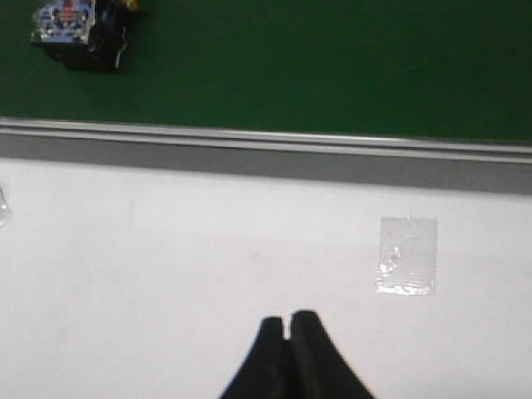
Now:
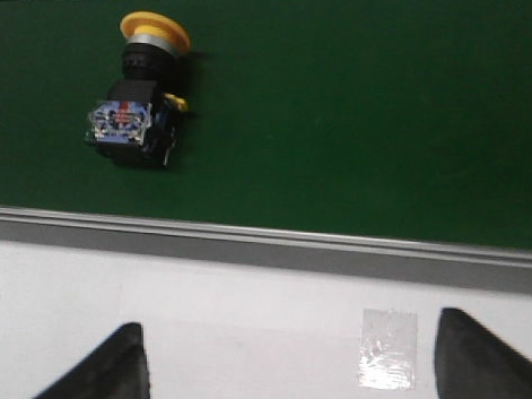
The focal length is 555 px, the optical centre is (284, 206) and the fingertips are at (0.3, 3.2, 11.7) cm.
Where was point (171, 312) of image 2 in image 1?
[184, 225]
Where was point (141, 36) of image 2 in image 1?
out of view
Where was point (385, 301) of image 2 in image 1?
[403, 208]
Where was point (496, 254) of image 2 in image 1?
[523, 151]
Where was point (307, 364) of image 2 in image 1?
[324, 272]
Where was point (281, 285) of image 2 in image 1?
[294, 194]
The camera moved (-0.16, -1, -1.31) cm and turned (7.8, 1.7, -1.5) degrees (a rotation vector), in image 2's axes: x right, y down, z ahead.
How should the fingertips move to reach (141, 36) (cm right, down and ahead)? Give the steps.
In image 1: out of view, so can't triangulate
Depth ≈ 30.3 cm
Right of the camera = (x - centre x) × depth / focal length = (141 - 284) × 30.3 / 555 = -7.8 cm
Down from the camera = (y - centre y) × depth / focal length = (36 - 206) × 30.3 / 555 = -9.3 cm
Offset = (right, down, depth) - fingertips = (-7.8, -9.3, 30.3) - (0.3, 3.2, 11.7) = (-8.1, -12.5, 18.6) cm
Between the fingers? no
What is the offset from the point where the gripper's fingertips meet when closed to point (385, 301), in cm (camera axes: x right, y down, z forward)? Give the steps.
In image 1: (403, 208)
Lens distortion: small
Corrected for the turn = (403, 208) rotated by (-7.8, -1.7, 1.5) degrees = (386, 287)
Disparity in y = 287 - 301 = -14 px
Pixels from centre = 287 - 206 = 81 px
Depth = (focal length × move down - pixels from centre × move ahead) / disparity = (555 × (-1) - 81 × (-1.31)) / (-14) = (-555 - (-106.11)) / (-14) = -448.89 / (-14) = 32.1 cm
Right of the camera = (x - centre x) × depth / focal length = (385 - 284) × 32.1 / 555 = 5.8 cm
Down from the camera = (y - centre y) × depth / focal length = (301 - 206) × 32.1 / 555 = 5.5 cm
Offset = (right, down, depth) - fingertips = (5.8, 5.5, 32.1) - (0.3, 3.2, 11.7) = (5.5, 2.3, 20.4) cm
Between the fingers? no
